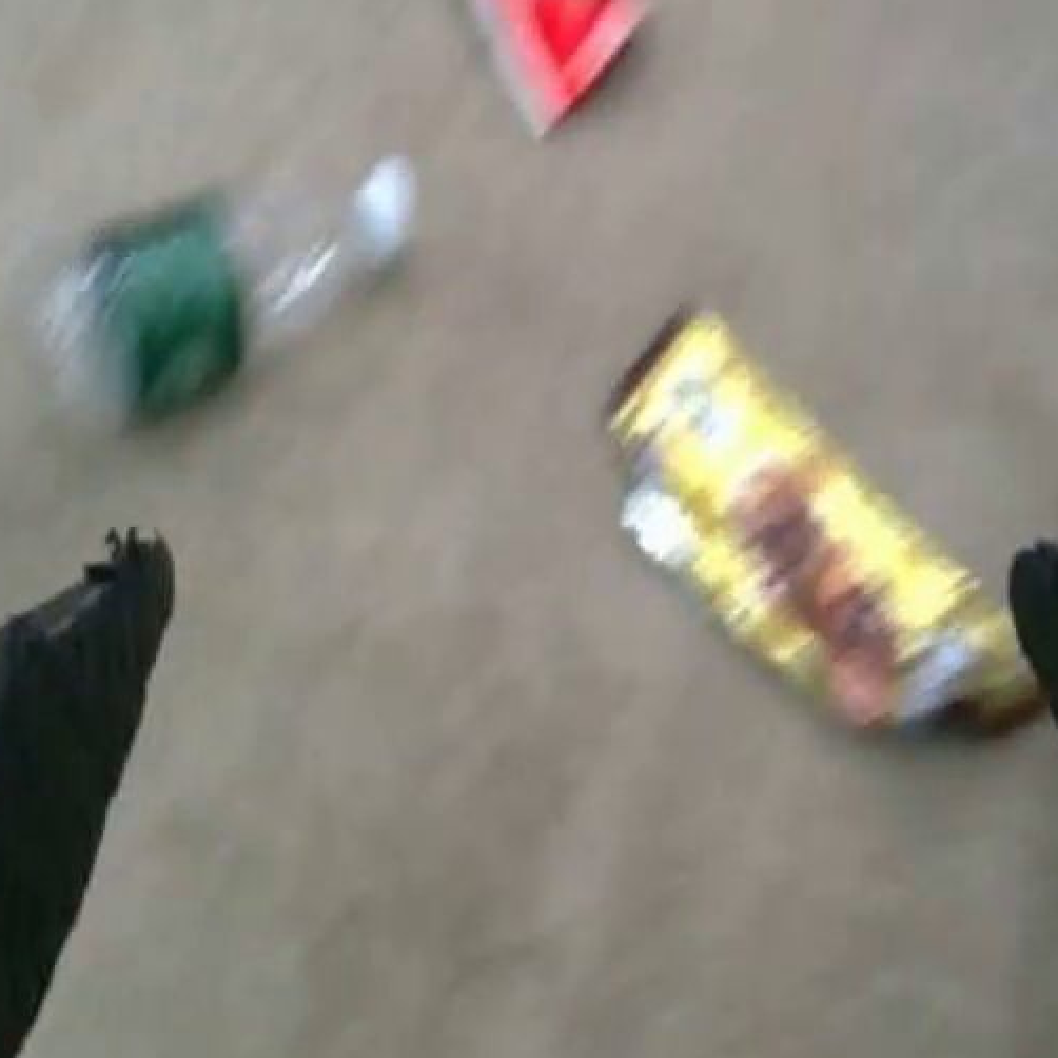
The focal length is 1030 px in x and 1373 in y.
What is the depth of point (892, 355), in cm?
50.8
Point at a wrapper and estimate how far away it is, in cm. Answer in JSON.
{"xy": [806, 544], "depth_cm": 43.0}
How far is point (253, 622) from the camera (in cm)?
42.0
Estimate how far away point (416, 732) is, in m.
0.400
